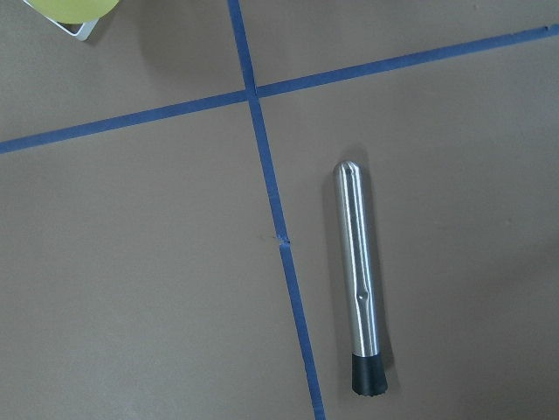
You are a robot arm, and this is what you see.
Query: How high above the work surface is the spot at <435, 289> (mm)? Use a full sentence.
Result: The spot at <435, 289> is 0 mm above the work surface.
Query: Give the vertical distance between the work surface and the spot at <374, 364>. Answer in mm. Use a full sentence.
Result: The spot at <374, 364> is 16 mm above the work surface.
